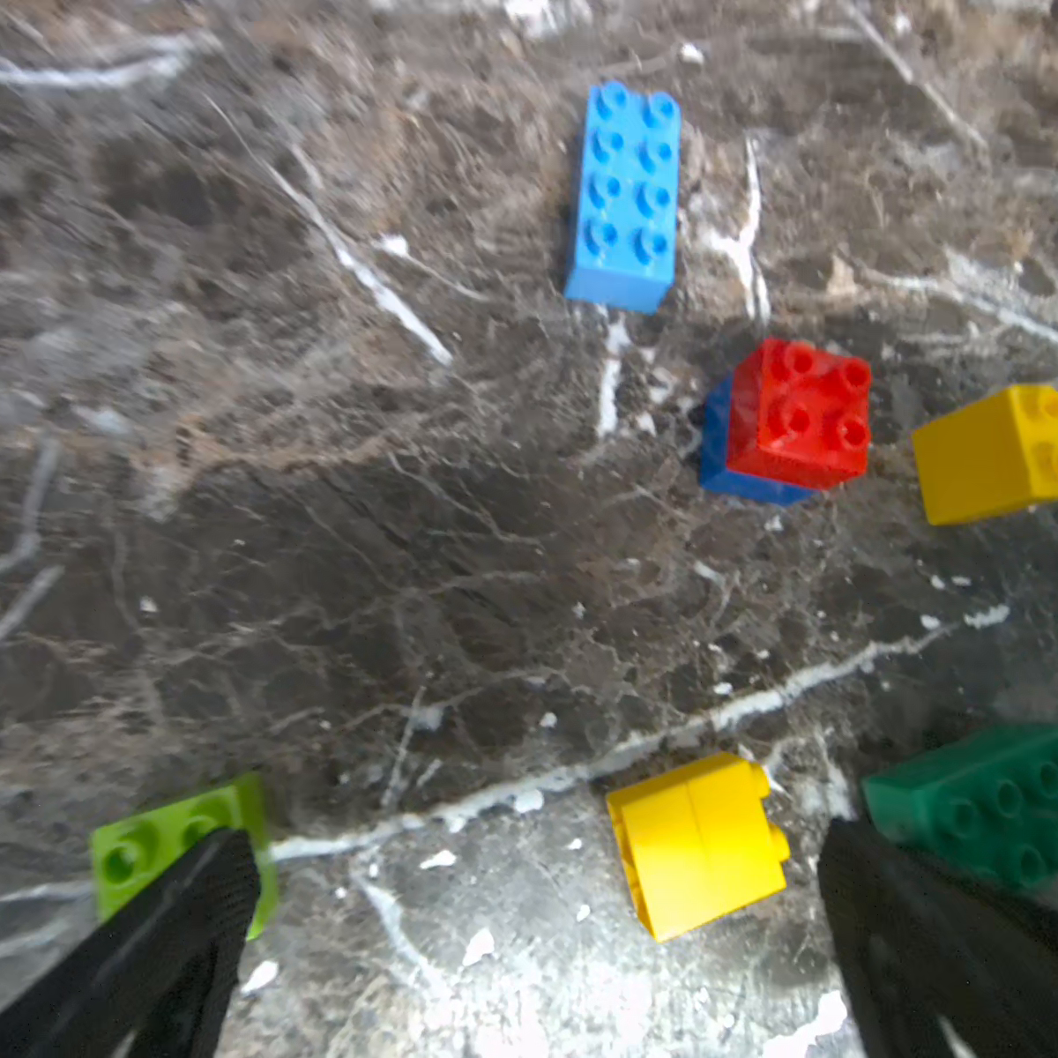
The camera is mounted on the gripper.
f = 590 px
The long blue brick at x=628, y=163: how long? Give it in millimetres. Reply in plain English. -> Roughly 68 mm at its longest.
Grasp planning: width of the long blue brick at x=628, y=163? Give it in millimetres. Reply in plain English. -> I'd say 31 mm.
what depth is the long blue brick at x=628, y=163 at
Give it in millimetres. Reply in plain English. -> I'd estimate 193 mm.
Estimate, in the real 3D scene, the distance from the long blue brick at x=628, y=163 to the yellow brick at x=998, y=460. Give it in millimetres. Reply in plain English. -> It comes to 144 mm.
What is the distance between the camera and the lime brick at x=134, y=846? Give it in millimetres. Reply in plain English. -> About 131 mm.
